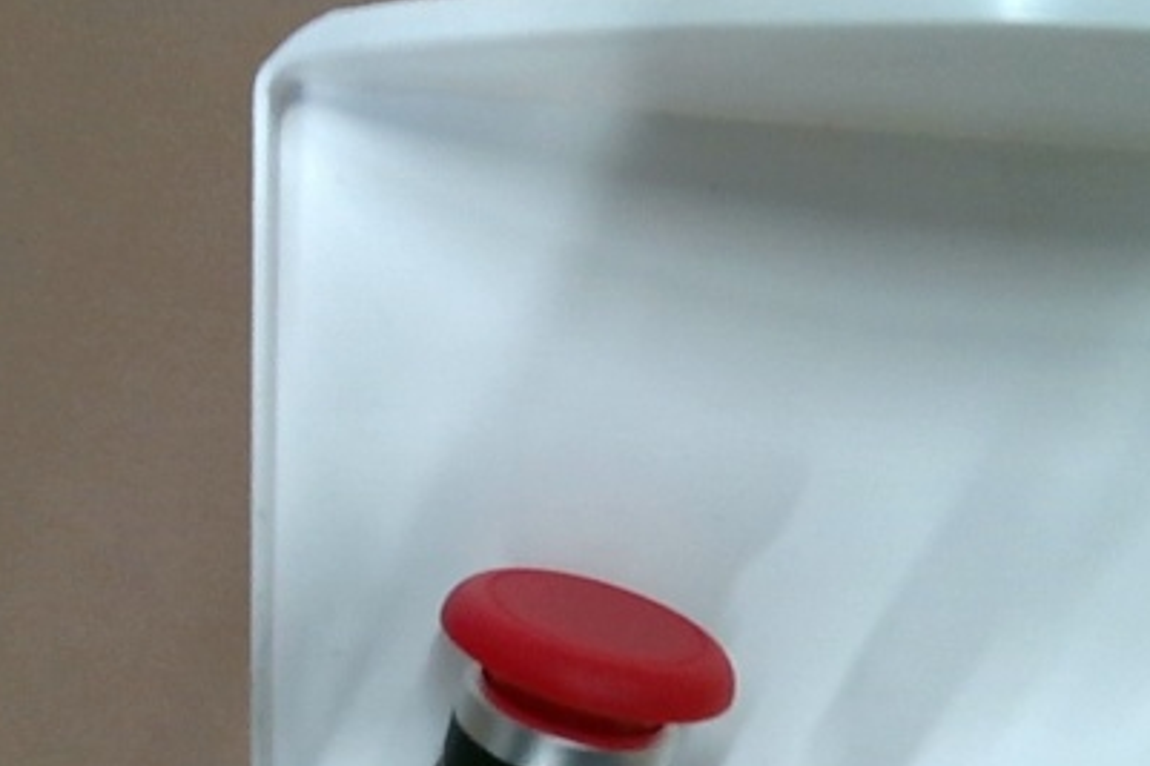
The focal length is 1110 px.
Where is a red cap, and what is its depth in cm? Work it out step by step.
Location: (586, 661)
Endpoints: (442, 617), (728, 702)
Size in the image = √((728 − 442)² + (702 − 617)²) = 298 px
Real size ≈ 4.3 cm
Depth = focal length × real size / size in the image = 1110 × 4.3 / 298 = 16.0 cm
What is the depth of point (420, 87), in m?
0.138
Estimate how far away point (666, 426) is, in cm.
16.7
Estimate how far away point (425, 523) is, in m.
0.169
